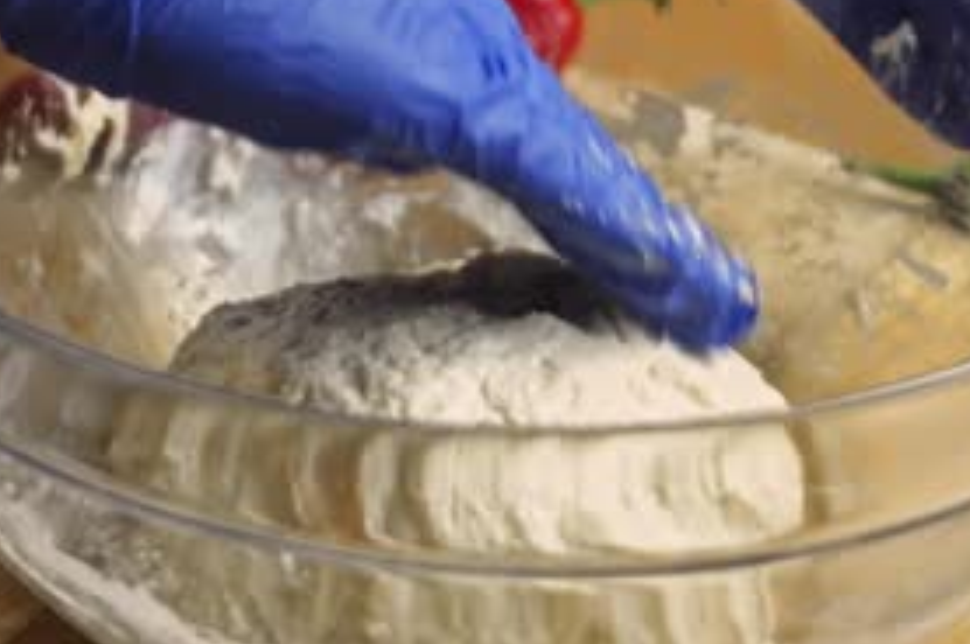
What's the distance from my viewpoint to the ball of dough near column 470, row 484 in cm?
75.2 cm
